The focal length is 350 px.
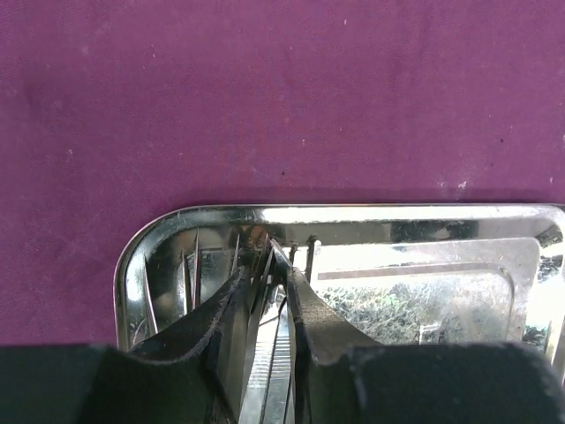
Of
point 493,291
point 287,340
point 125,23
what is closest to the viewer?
point 125,23

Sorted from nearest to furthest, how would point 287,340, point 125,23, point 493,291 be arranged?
point 125,23 → point 287,340 → point 493,291

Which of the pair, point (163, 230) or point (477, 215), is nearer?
point (163, 230)

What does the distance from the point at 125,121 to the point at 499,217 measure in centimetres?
18.1

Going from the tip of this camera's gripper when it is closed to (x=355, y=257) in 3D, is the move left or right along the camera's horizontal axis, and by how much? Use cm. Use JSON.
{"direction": "right", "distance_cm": 3.9}

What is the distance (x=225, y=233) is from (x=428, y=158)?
10.0cm

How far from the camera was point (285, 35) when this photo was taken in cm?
13.3

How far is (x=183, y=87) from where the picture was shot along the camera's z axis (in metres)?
0.129

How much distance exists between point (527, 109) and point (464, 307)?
10.6 centimetres

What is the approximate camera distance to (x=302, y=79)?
139mm

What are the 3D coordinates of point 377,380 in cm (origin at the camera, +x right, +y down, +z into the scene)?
(0.9, 1.7, 3.6)

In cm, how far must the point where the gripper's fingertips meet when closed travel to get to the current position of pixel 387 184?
6.7

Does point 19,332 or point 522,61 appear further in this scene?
point 522,61

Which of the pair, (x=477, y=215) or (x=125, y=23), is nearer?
(x=125, y=23)

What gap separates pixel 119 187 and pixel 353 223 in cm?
9.9

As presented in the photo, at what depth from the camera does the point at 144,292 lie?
0.138 m

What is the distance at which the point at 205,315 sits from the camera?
92mm

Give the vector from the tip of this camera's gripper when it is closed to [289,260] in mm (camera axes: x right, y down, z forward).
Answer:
(9, -5, 3)

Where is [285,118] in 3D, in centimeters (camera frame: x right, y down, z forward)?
(-0.1, -3.9, 14.0)

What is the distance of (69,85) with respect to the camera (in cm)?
12.0

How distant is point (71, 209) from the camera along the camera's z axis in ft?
0.421

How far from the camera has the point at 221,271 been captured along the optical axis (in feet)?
0.477

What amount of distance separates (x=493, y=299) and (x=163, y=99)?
0.194 m

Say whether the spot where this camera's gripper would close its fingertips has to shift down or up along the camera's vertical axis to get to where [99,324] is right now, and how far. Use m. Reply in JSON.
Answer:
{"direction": "down", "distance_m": 0.021}

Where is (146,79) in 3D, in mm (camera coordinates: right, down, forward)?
(-52, -50, 125)

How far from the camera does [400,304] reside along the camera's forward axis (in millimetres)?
175
